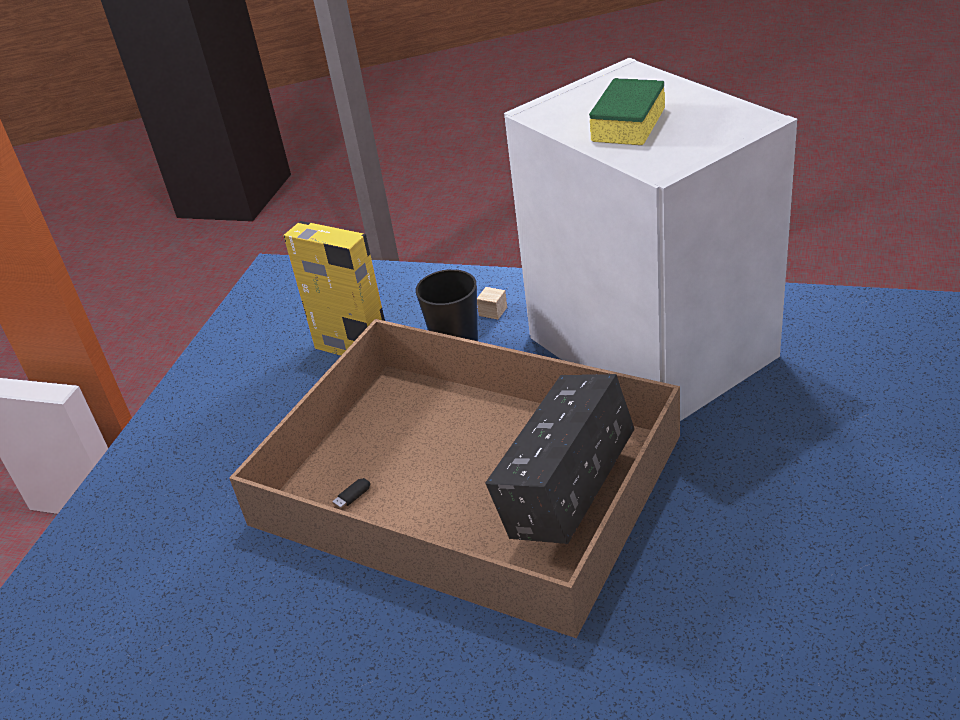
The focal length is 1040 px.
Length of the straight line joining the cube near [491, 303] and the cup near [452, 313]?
It's about 13 cm.
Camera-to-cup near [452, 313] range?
Close to 127 cm.
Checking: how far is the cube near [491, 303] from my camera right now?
I'd estimate 140 cm.
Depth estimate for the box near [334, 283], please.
Estimated at 130 cm.
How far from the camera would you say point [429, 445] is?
I'd say 123 cm.
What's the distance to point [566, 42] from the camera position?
It's 441 cm away.
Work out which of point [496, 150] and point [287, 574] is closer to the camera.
Point [287, 574] is nearer.
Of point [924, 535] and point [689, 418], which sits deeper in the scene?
It would be point [689, 418].
